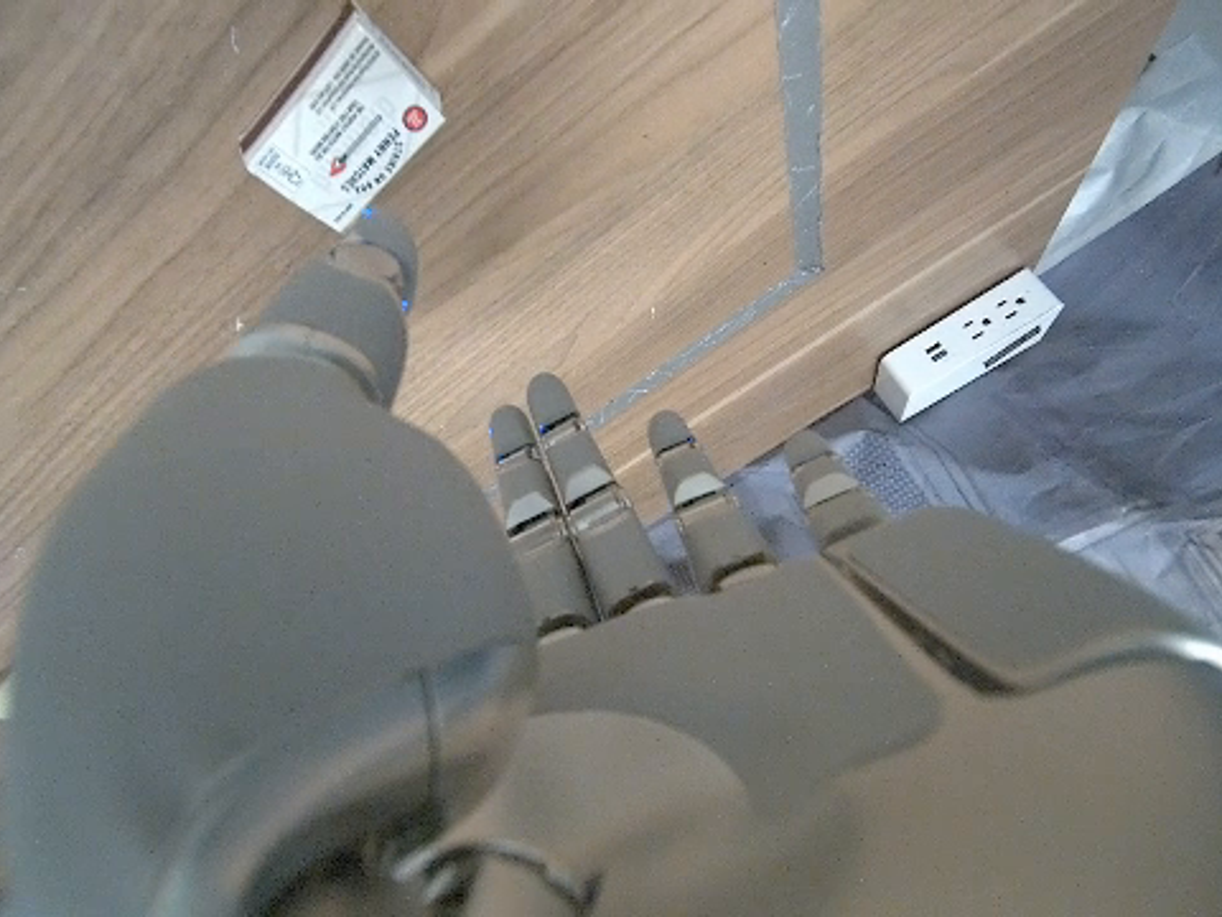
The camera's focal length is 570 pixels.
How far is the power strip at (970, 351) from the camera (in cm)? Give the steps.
True span ≈ 6.1 cm
Edge pixels: (950, 316), (984, 373)
Span in the image = √((984 − 950)² + (373 − 316)²) = 66 px
Distance = focal length × true span / span in the image = 570 × 6.1 / 66 = 52.7 cm
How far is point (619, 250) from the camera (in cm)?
28.8
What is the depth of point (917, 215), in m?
0.374
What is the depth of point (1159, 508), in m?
0.448
